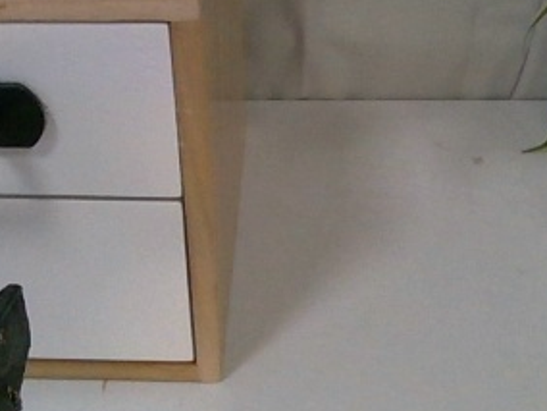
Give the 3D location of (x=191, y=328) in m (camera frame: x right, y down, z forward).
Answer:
(-0.040, 0.059, 0.377)

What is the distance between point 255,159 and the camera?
56.9 cm

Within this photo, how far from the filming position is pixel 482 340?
430 mm

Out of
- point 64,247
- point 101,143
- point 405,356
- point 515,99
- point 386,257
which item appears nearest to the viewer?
point 101,143

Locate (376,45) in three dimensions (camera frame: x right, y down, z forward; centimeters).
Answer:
(8.3, -13.0, 61.3)

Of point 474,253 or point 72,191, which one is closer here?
point 72,191

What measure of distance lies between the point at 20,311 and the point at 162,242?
0.790ft

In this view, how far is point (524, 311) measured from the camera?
44.8 cm

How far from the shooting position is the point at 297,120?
1.999ft

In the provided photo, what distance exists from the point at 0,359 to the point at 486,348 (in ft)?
1.20

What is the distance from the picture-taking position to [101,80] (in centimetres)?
29.3

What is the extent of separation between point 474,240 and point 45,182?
0.29 meters

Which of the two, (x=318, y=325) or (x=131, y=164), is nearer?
(x=131, y=164)

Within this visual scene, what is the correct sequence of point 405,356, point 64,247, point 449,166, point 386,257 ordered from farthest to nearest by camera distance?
point 449,166
point 386,257
point 405,356
point 64,247

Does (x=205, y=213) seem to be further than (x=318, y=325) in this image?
No

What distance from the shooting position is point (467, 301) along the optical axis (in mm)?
453

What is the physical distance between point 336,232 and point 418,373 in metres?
0.12

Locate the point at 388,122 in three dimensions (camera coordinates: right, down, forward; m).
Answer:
(0.091, -0.066, 0.607)

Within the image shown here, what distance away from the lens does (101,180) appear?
321mm

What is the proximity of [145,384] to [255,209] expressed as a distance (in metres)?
0.16

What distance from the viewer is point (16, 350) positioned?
10.0cm

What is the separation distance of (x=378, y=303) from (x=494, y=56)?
27.1 cm

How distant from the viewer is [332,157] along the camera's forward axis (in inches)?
22.33
